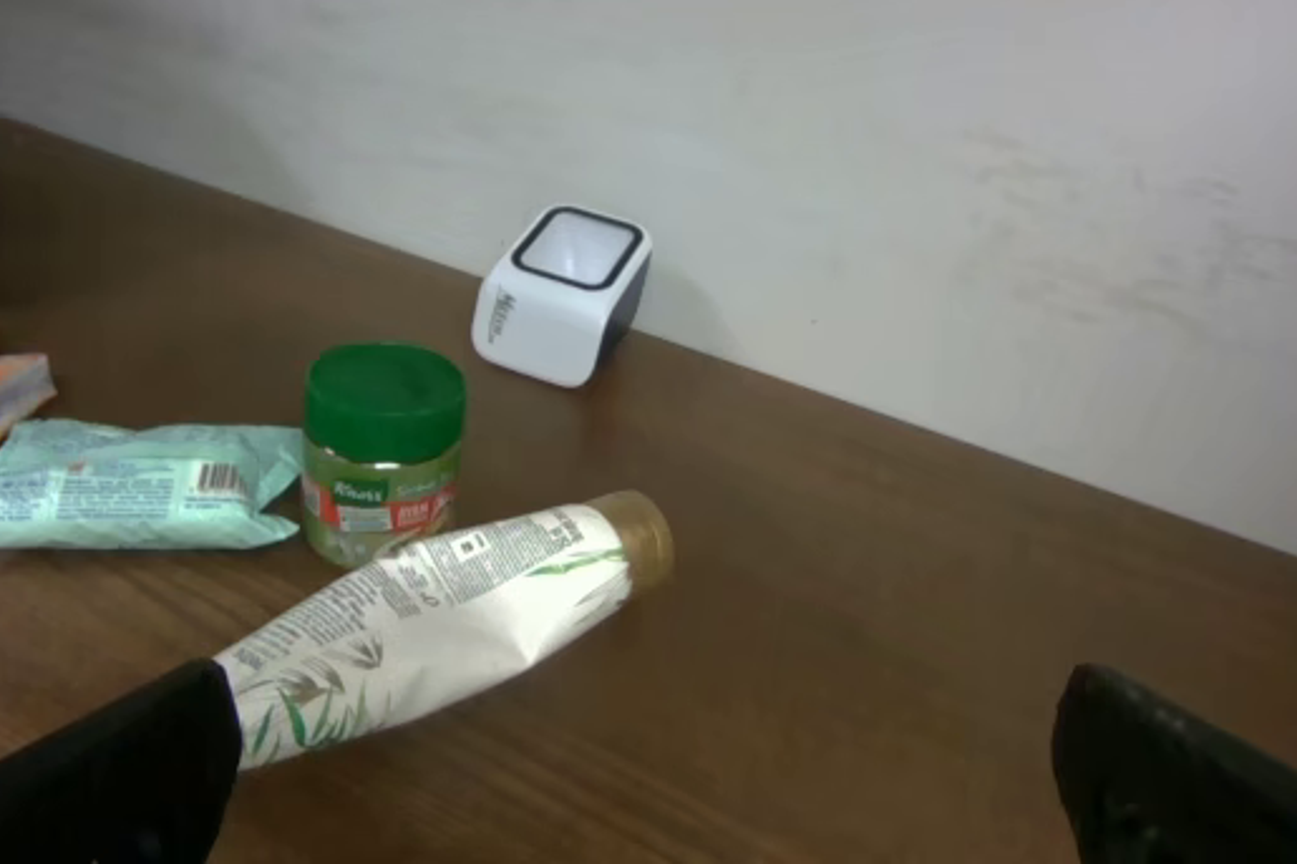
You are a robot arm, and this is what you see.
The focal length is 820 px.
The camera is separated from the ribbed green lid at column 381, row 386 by 336 millimeters.
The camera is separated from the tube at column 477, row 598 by 305 millimeters.
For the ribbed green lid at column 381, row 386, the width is 61 millimeters.
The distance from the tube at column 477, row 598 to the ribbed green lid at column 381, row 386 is 97 millimeters.
